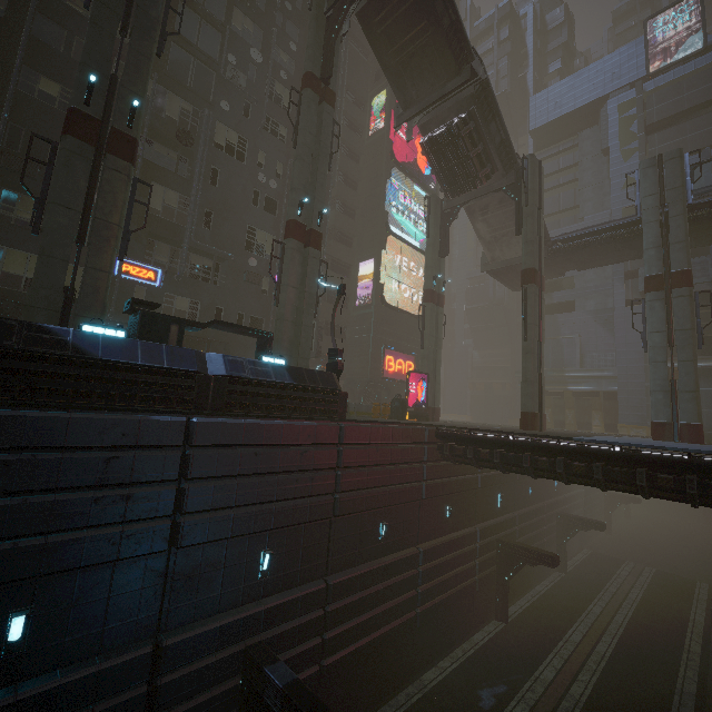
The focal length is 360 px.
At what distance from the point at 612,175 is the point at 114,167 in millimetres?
45220

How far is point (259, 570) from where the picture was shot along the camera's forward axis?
1191cm

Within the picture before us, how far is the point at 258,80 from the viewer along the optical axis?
84.4 feet

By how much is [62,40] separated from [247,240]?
41.5 ft

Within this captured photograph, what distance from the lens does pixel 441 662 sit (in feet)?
60.4

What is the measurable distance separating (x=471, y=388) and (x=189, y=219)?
47634 mm

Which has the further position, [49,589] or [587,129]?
[587,129]

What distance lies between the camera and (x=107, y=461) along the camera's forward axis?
8.98 m

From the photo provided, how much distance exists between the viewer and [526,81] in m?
59.8

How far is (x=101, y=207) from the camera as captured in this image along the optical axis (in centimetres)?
1285

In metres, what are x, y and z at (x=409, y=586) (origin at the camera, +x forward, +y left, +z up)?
(17.00, -2.58, -11.02)

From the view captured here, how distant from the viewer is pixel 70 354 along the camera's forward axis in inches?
357

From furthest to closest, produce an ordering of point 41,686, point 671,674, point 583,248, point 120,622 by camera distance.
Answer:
point 583,248 > point 671,674 > point 120,622 > point 41,686

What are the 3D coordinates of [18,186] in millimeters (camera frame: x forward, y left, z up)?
(16594, 15738, 7908)

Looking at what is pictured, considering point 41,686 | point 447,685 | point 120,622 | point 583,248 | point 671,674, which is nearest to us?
point 41,686

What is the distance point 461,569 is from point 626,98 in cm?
4893

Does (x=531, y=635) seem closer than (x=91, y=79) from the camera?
No

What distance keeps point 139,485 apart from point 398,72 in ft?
85.5

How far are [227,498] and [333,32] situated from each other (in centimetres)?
2530

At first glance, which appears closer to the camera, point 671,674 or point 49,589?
point 49,589

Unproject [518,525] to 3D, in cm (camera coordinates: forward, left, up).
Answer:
(2648, -1212, -1262)

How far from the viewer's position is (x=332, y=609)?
1370cm

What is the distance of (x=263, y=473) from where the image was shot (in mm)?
12000
